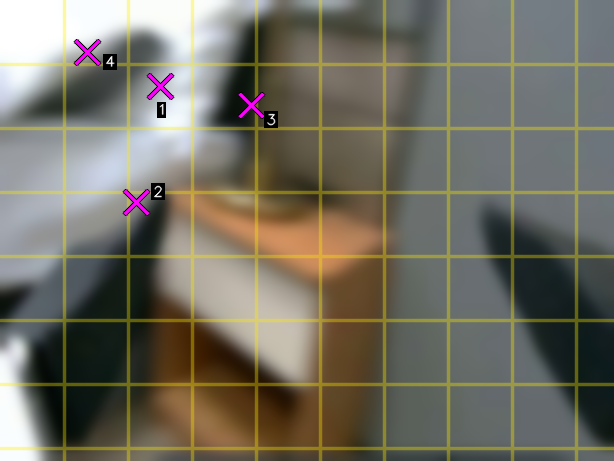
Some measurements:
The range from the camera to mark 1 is 80 cm.
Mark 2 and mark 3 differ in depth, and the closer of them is mark 2.
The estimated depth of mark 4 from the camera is 63 cm.
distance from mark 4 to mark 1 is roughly 18 cm
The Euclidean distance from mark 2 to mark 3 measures 38 cm.
